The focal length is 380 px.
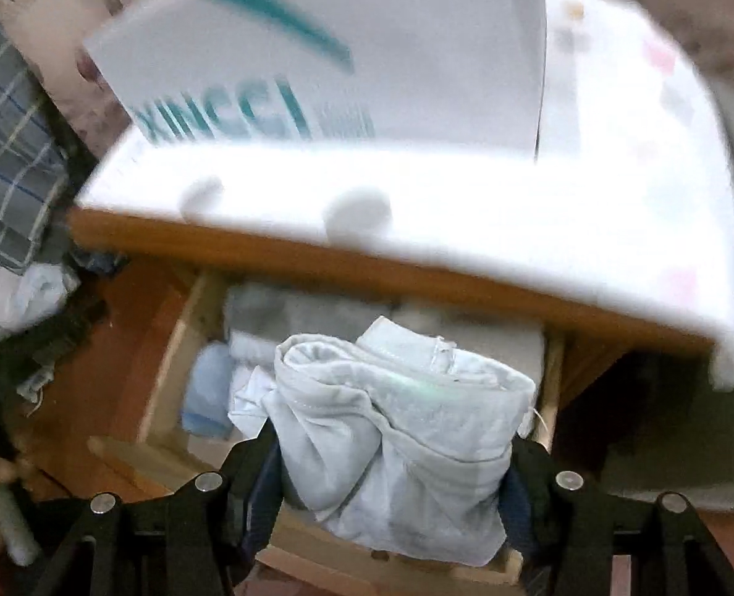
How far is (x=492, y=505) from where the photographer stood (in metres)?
0.087

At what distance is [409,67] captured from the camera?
0.473 ft

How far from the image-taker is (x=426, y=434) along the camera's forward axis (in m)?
0.088

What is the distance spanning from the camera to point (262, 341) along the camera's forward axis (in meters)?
0.322

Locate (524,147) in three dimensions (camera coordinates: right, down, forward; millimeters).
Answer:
(75, -73, 164)

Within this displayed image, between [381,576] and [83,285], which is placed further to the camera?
[83,285]

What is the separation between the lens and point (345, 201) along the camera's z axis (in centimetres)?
18.1

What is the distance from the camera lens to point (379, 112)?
0.174 meters

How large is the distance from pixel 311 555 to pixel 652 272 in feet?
0.815

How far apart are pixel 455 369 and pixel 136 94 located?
0.279 m

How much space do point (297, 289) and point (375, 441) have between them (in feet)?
0.883

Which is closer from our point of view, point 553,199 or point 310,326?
point 553,199

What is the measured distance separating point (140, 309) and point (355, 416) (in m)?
0.955

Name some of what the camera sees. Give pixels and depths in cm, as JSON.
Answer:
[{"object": "open drawer", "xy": [168, 384], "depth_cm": 35.1}]

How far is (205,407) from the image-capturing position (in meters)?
0.347

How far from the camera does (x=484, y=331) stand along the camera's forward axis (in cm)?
29.9

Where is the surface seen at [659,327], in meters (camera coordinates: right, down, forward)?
(0.119, 0.011, 0.122)

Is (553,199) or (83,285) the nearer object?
(553,199)
